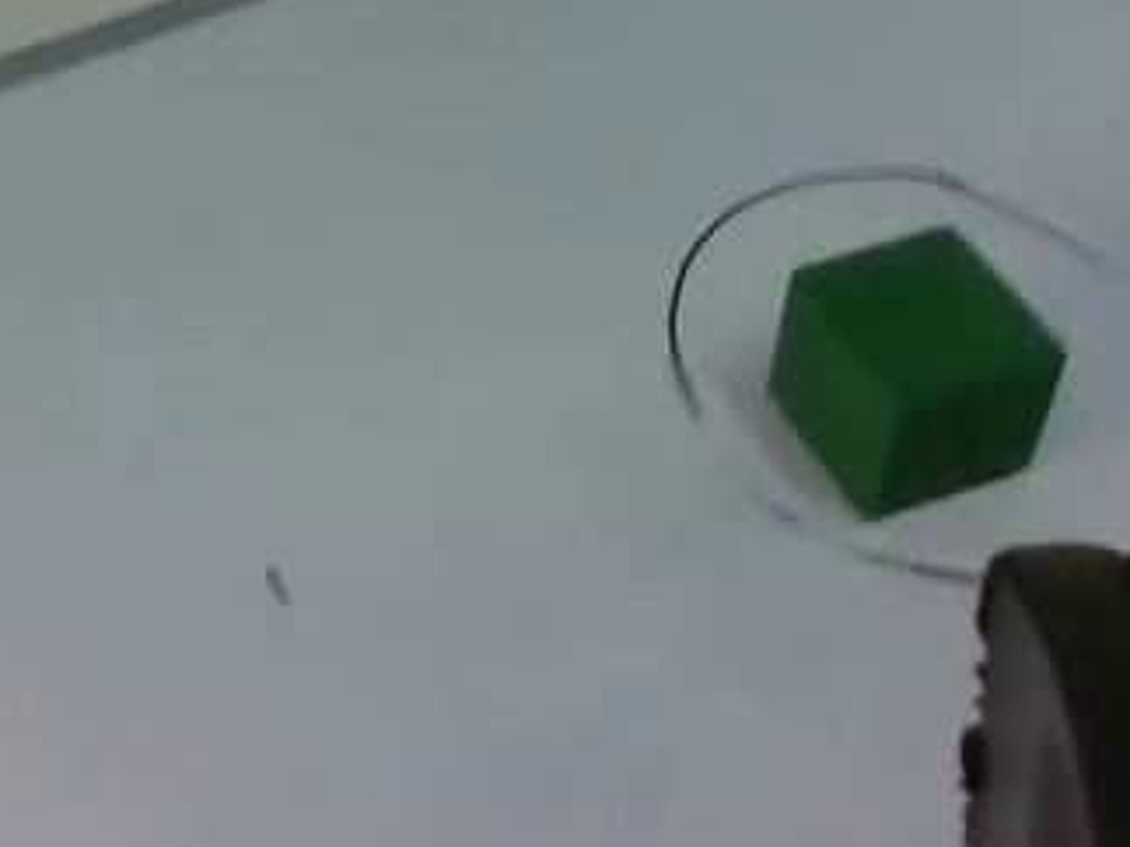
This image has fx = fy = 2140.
If the wrist turned the camera away from the green cube located at (914, 372), would it be turning right or left?
(A) left
(B) right
A
Which half of the photo could be discarded by mistake without losing the part of the whiteboard located at (239, 526), right or left?
(A) left
(B) right
B
